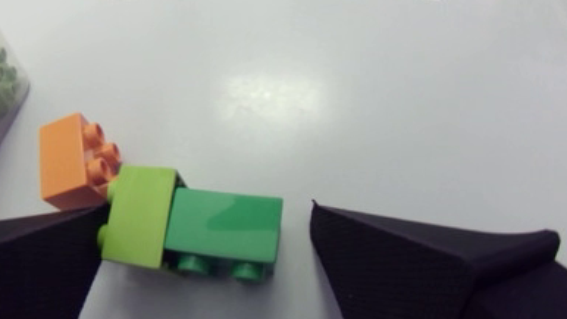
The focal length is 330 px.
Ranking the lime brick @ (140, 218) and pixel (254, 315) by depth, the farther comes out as pixel (254, 315).
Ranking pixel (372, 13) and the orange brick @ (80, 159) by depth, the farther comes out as pixel (372, 13).
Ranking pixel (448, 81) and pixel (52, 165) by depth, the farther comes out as pixel (448, 81).
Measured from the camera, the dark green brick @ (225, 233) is 0.09 m away.
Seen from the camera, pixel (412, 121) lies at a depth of 0.14 m.
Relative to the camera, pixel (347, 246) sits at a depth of 0.09 m.
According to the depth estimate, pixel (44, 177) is 0.09 m from the camera.
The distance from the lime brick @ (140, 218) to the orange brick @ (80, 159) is 0.04 m.
